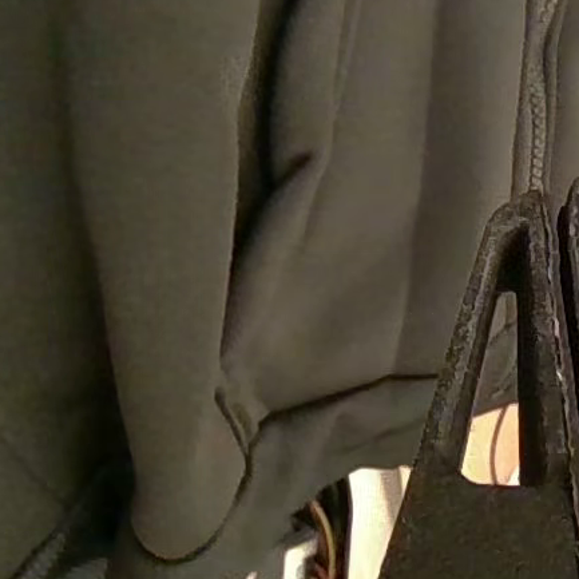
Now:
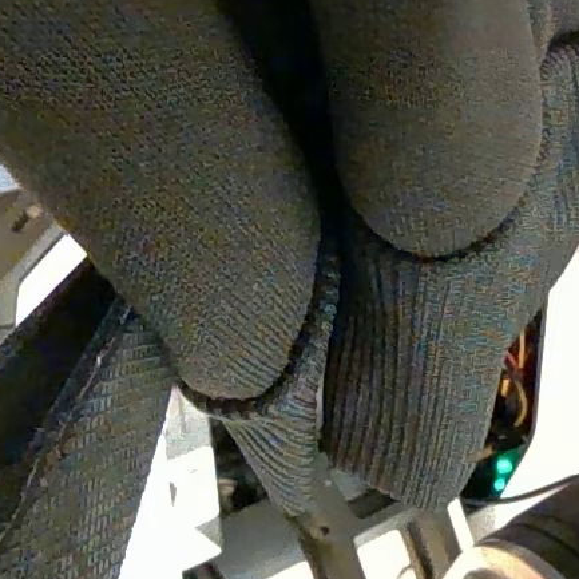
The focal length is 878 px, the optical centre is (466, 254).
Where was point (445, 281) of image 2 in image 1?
[178, 577]
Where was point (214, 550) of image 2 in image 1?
out of view
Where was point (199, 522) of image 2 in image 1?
out of view
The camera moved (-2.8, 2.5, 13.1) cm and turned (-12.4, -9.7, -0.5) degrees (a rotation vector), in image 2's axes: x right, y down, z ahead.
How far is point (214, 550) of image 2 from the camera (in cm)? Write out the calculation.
Same point in image 1: out of view, so can't triangulate
Depth ≈ 64.7 cm
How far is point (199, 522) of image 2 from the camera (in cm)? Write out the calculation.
Same point in image 1: out of view, so can't triangulate
Depth ≈ 62.3 cm
